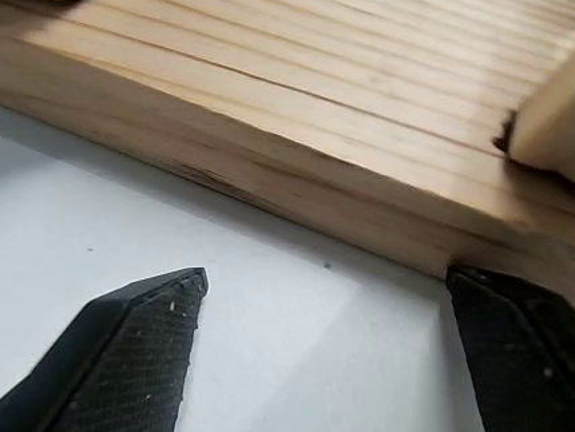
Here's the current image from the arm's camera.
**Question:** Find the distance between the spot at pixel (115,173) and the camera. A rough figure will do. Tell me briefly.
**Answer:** The camera sees the spot at pixel (115,173) at a depth of 12 cm.

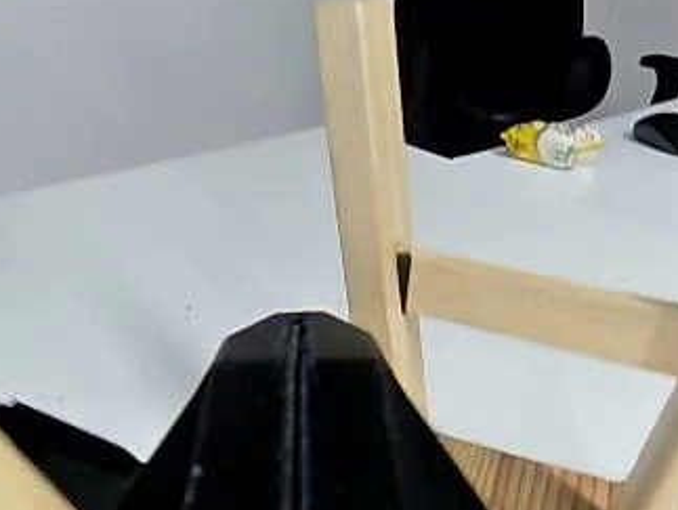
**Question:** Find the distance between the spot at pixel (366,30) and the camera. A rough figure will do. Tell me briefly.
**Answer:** The camera sees the spot at pixel (366,30) at a depth of 22 cm.

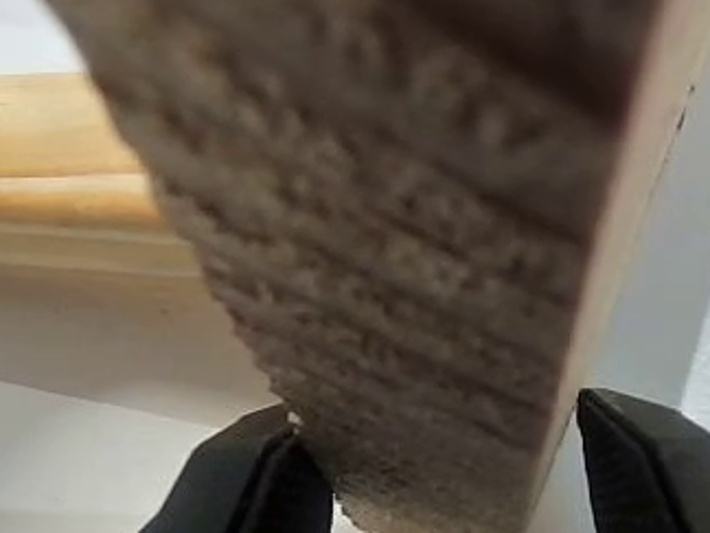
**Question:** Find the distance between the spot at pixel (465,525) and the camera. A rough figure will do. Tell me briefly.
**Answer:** The camera sees the spot at pixel (465,525) at a depth of 8 cm.

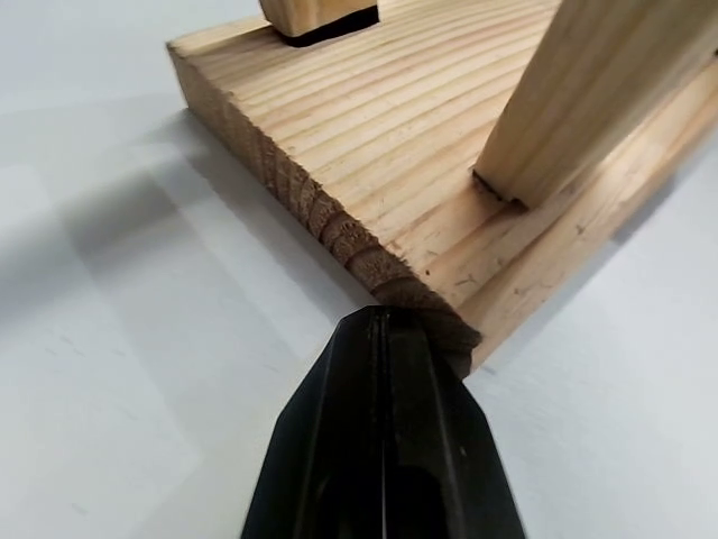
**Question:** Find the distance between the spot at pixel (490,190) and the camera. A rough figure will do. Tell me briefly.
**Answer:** The camera sees the spot at pixel (490,190) at a depth of 10 cm.

